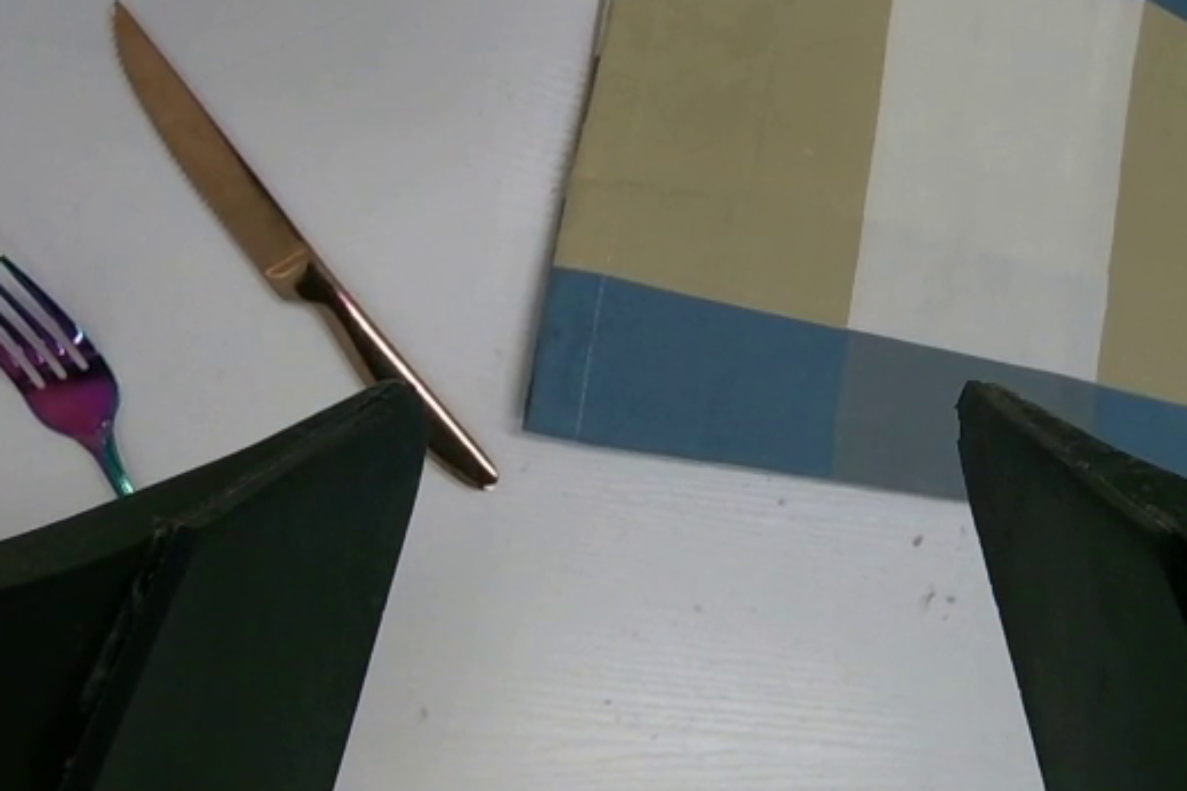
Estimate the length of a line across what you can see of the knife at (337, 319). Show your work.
Real size ~ 20.1 cm
Opposite edges: (115, 44), (471, 485)
Size in the image = sqrt((471 - 115)**2 + (485 - 44)**2) = 567 px
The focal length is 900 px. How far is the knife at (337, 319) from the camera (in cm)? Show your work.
Distance = focal length * real size / size in the image = 900 * 20.1 / 567 = 31.9 cm
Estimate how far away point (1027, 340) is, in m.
0.425
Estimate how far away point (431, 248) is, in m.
0.343
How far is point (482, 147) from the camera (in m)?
0.350
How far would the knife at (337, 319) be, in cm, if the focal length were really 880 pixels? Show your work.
Distance = focal length * real size / size in the image = 880 * 20.1 / 567 = 31.2 cm
